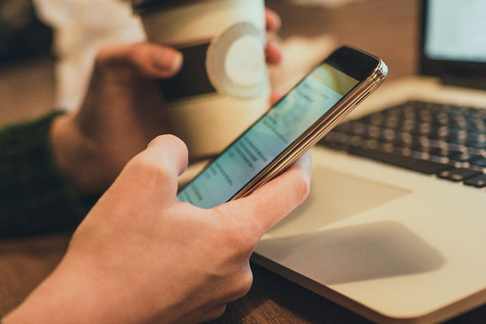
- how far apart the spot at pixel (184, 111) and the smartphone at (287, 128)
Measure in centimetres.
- Straight line: 10.3 cm.
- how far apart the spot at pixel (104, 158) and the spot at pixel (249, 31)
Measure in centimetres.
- Straight line: 15.9 cm.
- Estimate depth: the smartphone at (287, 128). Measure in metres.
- It's 0.324 m away.
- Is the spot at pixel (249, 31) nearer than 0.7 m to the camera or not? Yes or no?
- Yes
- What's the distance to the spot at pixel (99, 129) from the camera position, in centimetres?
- The camera is 49.3 cm from the spot at pixel (99, 129).
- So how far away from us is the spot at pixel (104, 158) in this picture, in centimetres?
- The spot at pixel (104, 158) sits about 49.4 cm away.
